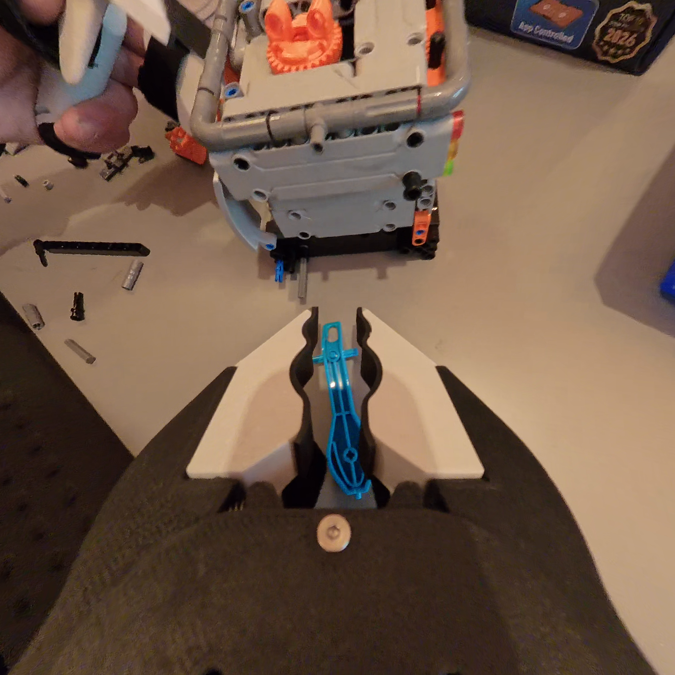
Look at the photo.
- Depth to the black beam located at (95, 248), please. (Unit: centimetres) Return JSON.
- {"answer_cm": 23.2}
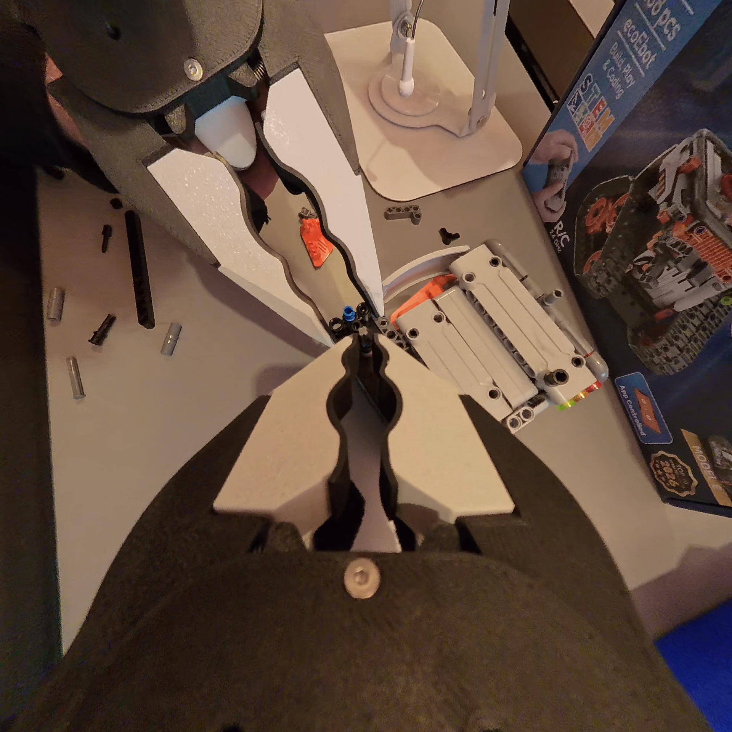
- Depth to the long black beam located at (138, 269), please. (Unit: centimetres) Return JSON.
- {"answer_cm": 23.9}
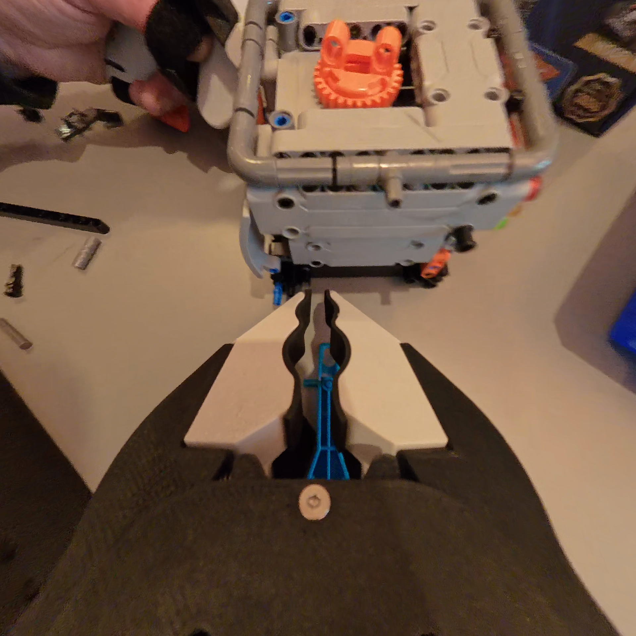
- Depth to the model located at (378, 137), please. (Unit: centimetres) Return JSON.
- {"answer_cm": 7.9}
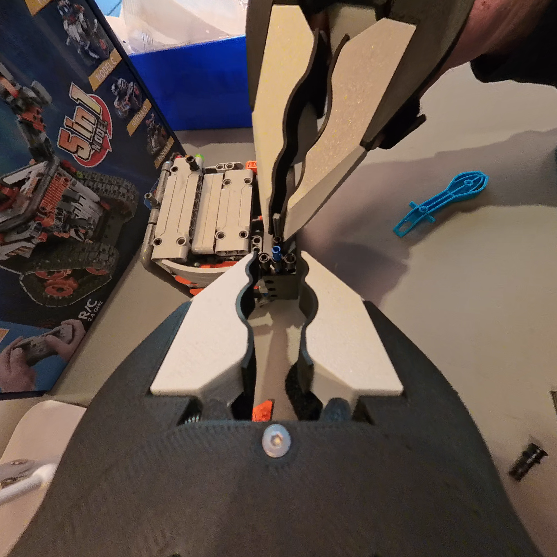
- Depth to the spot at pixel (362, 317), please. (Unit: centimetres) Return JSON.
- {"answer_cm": 8.6}
